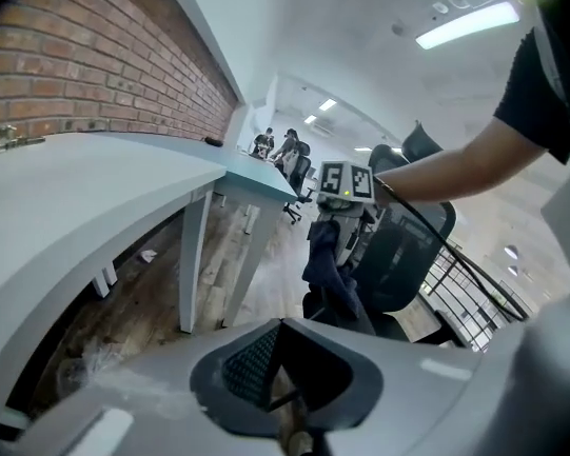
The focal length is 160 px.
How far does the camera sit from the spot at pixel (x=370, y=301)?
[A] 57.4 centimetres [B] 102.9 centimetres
[A] 57.4 centimetres
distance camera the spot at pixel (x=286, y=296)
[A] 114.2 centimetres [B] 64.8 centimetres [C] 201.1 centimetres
[A] 114.2 centimetres
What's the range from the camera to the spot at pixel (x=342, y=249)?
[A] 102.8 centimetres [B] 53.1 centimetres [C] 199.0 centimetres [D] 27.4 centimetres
[D] 27.4 centimetres
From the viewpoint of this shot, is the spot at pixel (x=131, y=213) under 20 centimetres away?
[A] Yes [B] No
[A] Yes
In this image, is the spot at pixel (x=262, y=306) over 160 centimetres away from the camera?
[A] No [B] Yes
[A] No
